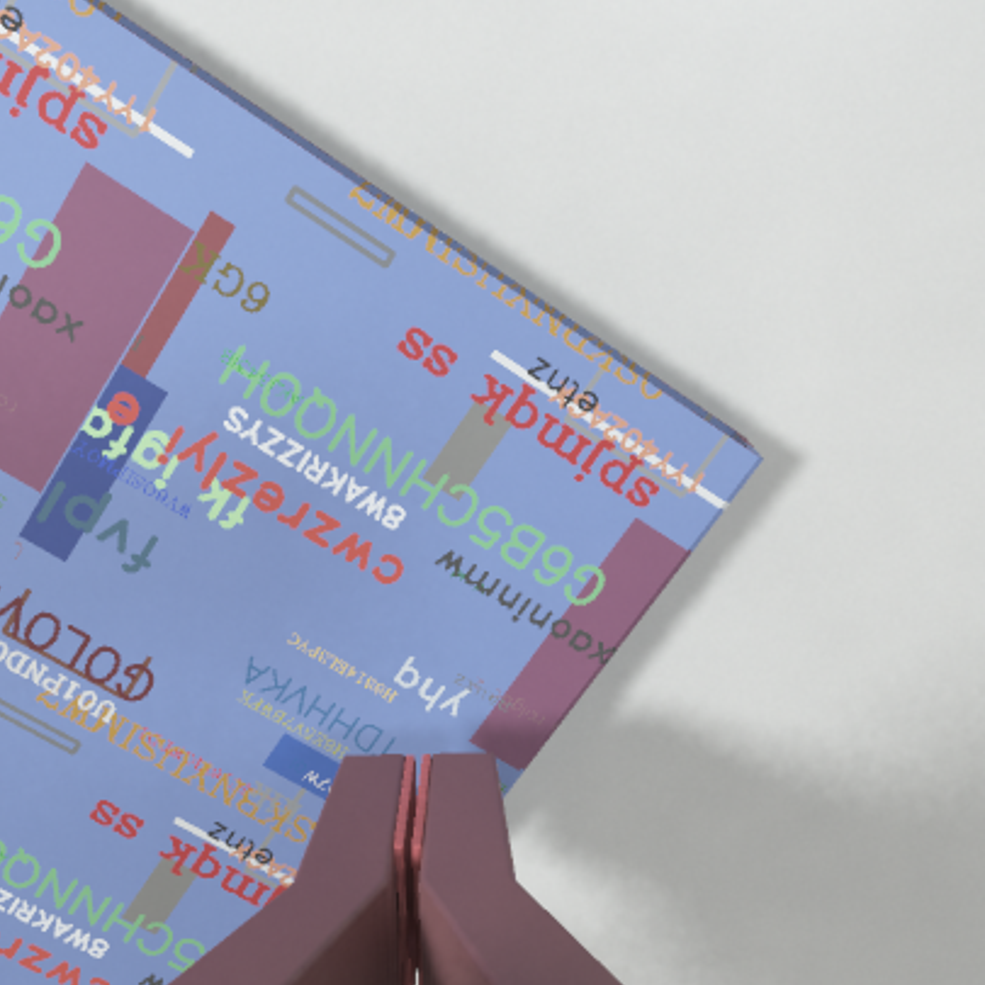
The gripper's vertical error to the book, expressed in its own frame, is four centimetres up.
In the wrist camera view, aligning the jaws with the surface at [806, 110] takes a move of five centimetres to the right and eight centimetres up.
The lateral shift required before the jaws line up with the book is four centimetres to the left.
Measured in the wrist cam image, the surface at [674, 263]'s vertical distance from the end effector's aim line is six centimetres up.
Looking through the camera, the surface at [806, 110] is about fourteen centimetres away.
